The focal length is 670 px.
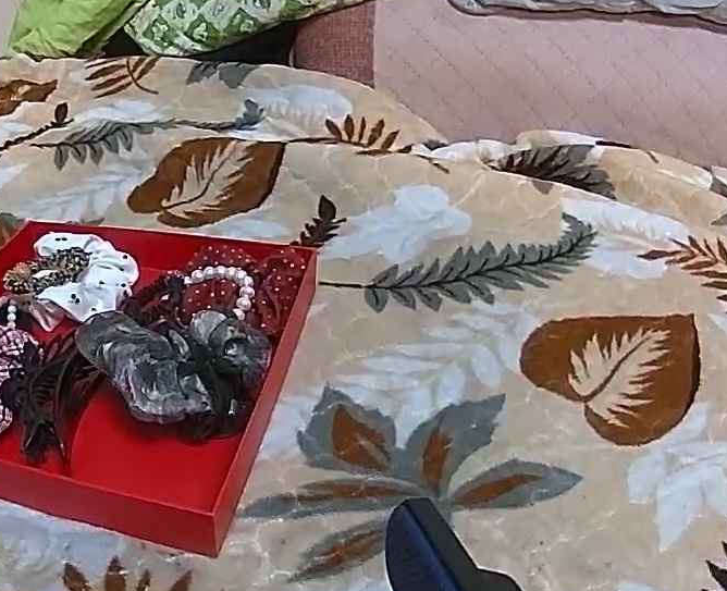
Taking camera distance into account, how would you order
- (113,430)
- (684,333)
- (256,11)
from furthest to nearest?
(256,11), (684,333), (113,430)

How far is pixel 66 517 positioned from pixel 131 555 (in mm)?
44

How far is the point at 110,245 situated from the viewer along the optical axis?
0.474 meters

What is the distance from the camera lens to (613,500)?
34.2 centimetres

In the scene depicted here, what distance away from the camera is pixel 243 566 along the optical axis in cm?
29.6

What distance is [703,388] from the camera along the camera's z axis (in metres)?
0.421

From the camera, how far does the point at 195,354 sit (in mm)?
361

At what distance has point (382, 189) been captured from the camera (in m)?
0.580

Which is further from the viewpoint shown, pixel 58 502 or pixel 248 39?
pixel 248 39

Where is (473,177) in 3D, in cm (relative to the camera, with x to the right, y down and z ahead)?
(10.2, -10.4, 59.1)

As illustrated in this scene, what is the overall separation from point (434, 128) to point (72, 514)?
534mm

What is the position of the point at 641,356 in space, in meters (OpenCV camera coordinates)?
(0.200, 0.039, 0.445)

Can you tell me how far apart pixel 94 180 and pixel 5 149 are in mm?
149

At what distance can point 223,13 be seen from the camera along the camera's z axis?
2.371ft

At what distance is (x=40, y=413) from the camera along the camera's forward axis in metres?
0.326

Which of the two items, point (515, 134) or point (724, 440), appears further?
point (515, 134)

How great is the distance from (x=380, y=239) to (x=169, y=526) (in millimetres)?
315

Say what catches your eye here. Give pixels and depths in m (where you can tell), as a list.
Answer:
- red tray (151, 500)
- leaf-patterned blanket (608, 358): 0.441 m
- pearl bracelet (228, 282)
- white scrunchie (94, 271): 0.442 m
- grey scrunchie (162, 367): 0.336 m
